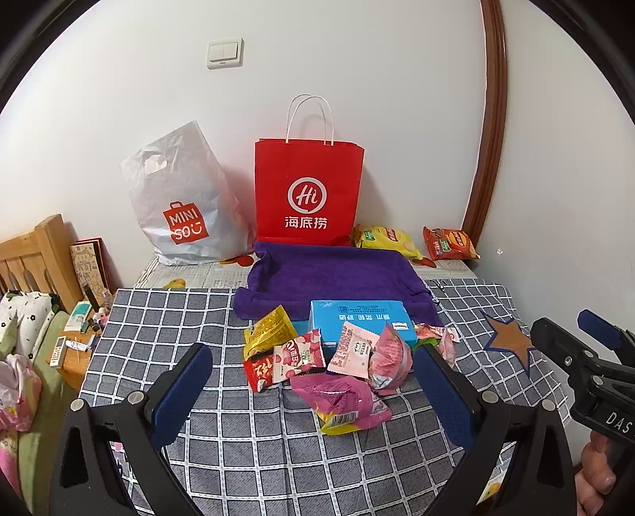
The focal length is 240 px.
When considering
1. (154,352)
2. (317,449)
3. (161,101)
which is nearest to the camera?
(317,449)

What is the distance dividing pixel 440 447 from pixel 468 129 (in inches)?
32.44

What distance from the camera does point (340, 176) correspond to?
0.490m

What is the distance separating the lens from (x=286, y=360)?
0.303 m

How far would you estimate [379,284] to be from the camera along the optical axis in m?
0.518

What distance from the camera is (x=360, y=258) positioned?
58.1 centimetres

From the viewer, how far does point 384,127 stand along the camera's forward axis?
21.47 inches

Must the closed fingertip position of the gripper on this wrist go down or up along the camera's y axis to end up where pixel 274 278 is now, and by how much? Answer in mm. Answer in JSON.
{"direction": "up", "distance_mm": 30}

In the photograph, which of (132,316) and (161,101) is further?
(161,101)

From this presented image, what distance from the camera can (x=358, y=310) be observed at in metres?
0.366

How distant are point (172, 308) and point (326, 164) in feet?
1.377

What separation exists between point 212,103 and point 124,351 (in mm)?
578

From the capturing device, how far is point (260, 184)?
48.8 cm

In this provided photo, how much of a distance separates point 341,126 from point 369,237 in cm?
30.0

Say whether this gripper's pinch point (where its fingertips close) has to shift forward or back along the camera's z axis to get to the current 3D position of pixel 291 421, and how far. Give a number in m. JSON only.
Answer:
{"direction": "forward", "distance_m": 0.134}

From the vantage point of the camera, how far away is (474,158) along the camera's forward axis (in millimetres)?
607

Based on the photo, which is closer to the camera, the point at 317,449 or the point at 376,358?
the point at 317,449

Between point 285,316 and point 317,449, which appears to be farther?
point 285,316

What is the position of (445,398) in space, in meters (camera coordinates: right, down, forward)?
(0.049, 0.046, 0.073)

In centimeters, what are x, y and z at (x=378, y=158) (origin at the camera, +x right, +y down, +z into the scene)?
(17.7, -32.1, 59.5)

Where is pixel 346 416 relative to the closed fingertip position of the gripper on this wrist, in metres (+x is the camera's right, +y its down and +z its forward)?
(0.037, 0.121, 0.107)

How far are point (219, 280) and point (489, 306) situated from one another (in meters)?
0.632

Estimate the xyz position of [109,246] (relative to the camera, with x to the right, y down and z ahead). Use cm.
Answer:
(-68.8, -10.1, 60.9)

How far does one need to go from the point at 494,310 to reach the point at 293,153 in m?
0.587

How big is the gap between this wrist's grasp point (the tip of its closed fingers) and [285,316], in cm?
22.8

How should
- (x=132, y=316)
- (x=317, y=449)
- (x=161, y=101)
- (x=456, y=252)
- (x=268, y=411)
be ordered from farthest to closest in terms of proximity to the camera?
(x=456, y=252)
(x=161, y=101)
(x=132, y=316)
(x=268, y=411)
(x=317, y=449)

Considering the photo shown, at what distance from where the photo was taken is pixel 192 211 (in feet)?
1.494
